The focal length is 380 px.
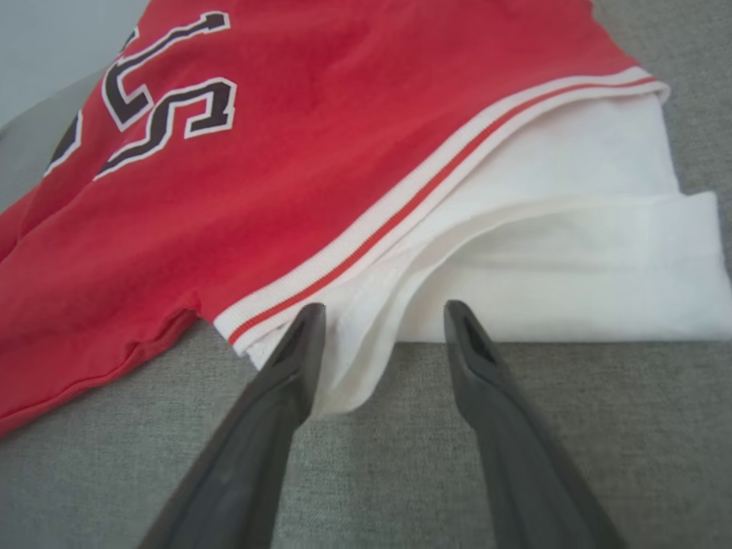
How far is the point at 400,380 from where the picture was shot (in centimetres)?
11.5

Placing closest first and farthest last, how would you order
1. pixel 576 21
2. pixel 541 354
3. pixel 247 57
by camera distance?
pixel 541 354 < pixel 576 21 < pixel 247 57

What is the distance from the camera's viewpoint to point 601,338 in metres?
0.097

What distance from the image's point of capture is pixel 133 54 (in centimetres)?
16.1

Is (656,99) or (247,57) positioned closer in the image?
(656,99)

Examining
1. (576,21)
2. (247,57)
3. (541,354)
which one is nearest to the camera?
(541,354)

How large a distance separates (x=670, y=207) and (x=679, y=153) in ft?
0.077

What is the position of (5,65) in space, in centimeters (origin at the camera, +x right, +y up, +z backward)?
(-56.5, 32.8, -59.4)

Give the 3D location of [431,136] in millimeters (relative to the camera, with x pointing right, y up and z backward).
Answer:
(23, 48, -128)

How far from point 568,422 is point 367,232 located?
8.2cm

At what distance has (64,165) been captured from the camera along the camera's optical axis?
0.562ft

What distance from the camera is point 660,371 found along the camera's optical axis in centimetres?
8.9

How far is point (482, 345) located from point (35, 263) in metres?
0.189

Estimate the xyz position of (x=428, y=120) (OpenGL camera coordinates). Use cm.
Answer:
(2.2, 5.4, -13.0)

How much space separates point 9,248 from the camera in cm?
20.6

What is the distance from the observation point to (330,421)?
0.120m

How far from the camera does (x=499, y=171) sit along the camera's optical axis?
0.118 m

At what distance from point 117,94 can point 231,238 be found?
0.274ft

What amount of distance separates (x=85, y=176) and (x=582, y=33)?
0.211m

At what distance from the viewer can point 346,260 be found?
128 mm

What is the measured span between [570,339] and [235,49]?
0.163 m

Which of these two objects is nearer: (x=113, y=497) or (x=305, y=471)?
(x=305, y=471)

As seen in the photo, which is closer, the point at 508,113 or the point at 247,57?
the point at 508,113
